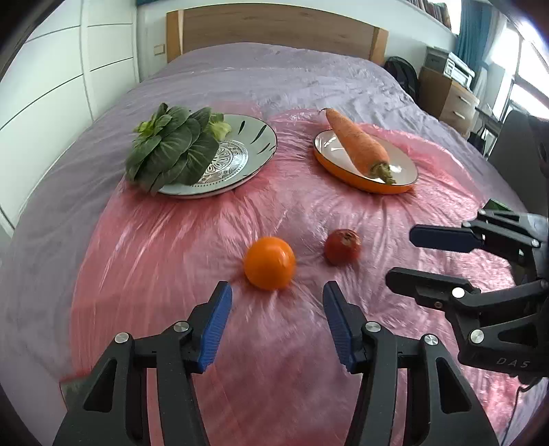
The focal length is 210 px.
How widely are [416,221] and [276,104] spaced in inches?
13.44

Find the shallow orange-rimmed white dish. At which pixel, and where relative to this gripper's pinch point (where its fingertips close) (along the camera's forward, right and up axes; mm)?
[387, 187], offset (103, 141, 91)

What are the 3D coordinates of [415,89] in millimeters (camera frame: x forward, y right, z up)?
(1076, 1086, 1104)

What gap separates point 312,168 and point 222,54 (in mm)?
1016

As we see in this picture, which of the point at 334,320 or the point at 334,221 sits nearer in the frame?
the point at 334,320

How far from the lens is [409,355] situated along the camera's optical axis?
0.198 feet

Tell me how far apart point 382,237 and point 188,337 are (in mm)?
193

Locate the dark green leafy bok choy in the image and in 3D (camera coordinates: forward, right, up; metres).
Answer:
(171, 147), at (0.183, -0.105, 0.085)

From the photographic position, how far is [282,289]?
15.7 cm

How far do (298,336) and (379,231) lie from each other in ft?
0.449

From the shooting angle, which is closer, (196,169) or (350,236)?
(350,236)

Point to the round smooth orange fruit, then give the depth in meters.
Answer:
(269, 263), 0.145 meters

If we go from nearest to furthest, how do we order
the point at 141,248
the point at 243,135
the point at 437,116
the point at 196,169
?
the point at 141,248 < the point at 196,169 < the point at 243,135 < the point at 437,116

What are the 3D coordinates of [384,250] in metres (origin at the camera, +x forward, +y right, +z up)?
(0.185, 0.106, -0.018)

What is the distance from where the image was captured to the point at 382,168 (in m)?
0.233

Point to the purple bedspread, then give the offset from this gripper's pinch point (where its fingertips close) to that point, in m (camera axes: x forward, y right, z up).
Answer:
(274,71), offset (0.533, -0.003, 0.669)

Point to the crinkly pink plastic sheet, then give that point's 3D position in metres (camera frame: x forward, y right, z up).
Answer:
[171,247], at (0.167, -0.090, -0.014)

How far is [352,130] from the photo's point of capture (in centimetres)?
27.4

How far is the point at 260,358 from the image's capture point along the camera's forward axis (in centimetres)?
12.0

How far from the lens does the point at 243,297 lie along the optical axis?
14.8 cm

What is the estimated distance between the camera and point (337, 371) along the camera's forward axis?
11.7 centimetres

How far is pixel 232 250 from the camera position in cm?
17.2

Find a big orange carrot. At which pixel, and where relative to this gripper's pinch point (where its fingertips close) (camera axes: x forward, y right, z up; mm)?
[359, 146], offset (120, 112, 149)
